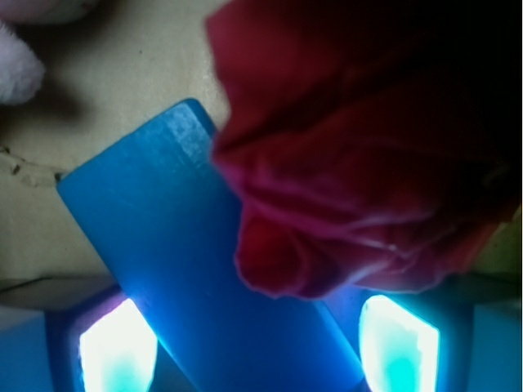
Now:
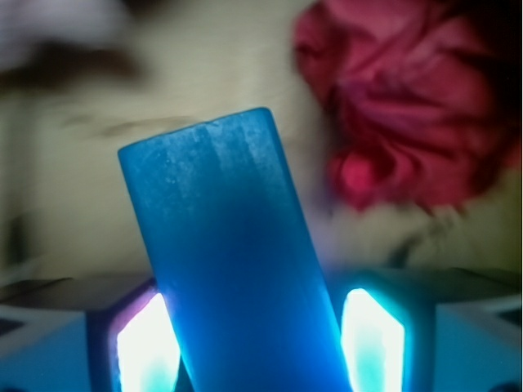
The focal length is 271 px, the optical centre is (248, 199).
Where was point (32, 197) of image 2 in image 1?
out of view
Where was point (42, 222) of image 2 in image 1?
out of view
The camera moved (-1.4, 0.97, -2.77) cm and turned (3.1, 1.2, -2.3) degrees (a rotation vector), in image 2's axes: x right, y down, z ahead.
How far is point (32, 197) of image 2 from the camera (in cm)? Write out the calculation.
Same point in image 1: out of view, so can't triangulate
Depth ≈ 8.1 cm
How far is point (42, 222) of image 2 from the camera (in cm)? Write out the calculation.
Same point in image 1: out of view, so can't triangulate
Depth ≈ 8.1 cm
